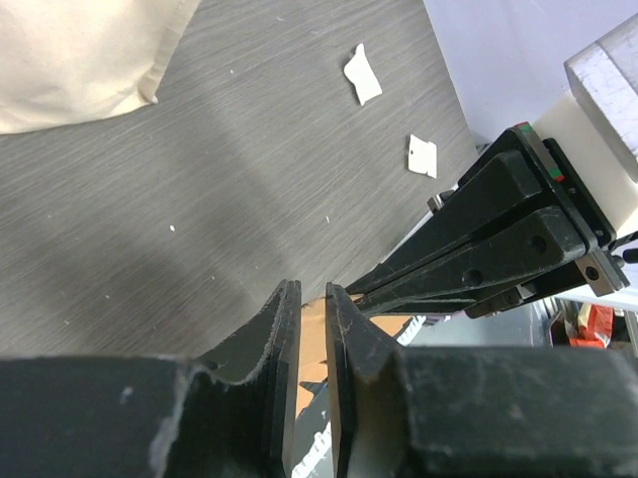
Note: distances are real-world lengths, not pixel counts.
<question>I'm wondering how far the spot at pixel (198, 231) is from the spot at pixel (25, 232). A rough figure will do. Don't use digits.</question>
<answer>Fourteen centimetres</answer>
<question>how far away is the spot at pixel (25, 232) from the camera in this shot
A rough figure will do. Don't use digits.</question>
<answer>Thirty centimetres</answer>
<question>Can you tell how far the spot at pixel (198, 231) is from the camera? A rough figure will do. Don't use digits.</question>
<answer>Thirty-eight centimetres</answer>
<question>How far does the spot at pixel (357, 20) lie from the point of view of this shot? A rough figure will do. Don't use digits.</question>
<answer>Fifty-two centimetres</answer>
